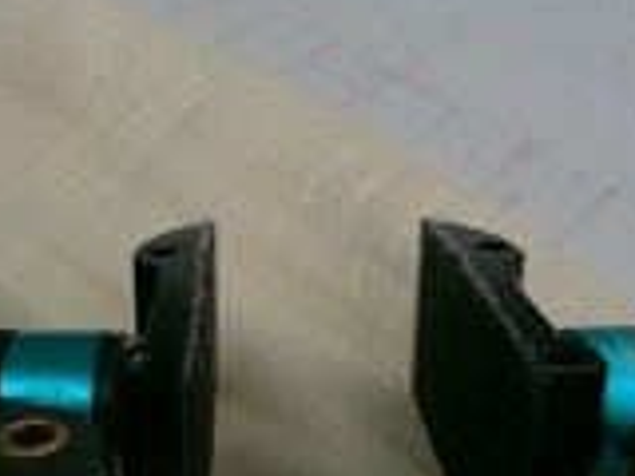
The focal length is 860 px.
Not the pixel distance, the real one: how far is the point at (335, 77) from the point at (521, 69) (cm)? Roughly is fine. roughly 4 cm
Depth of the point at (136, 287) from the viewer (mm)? Roughly 96 mm.
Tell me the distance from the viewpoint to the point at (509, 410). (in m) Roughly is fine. The depth is 0.08 m.
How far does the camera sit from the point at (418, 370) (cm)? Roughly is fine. It's about 11 cm away.
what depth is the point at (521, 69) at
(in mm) It's 214 mm away.
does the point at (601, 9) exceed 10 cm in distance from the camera Yep
